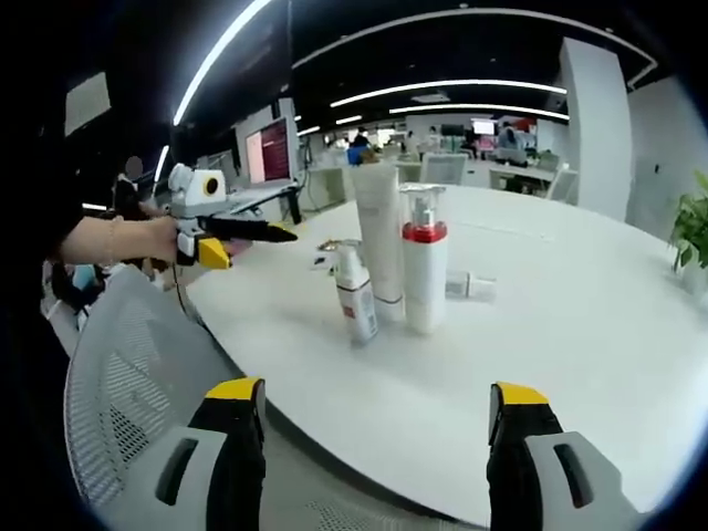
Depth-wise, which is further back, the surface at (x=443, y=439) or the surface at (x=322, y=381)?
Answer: the surface at (x=322, y=381)
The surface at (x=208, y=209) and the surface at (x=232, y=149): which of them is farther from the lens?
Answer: the surface at (x=232, y=149)
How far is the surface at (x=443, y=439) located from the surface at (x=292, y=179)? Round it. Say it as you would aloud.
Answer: thirty-one inches
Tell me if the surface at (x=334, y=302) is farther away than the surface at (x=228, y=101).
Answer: nope
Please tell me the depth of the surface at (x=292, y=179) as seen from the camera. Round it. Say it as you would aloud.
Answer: twenty-seven inches
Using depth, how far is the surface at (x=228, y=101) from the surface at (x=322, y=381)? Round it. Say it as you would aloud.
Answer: forty inches
